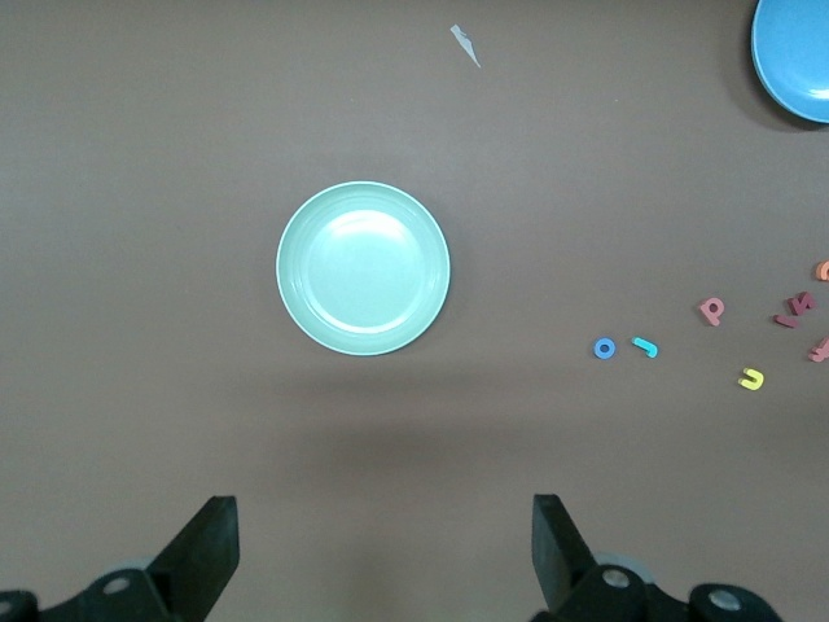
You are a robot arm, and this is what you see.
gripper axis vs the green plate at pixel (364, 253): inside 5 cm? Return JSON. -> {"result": false}
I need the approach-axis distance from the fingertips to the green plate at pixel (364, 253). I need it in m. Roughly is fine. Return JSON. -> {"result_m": 0.43}
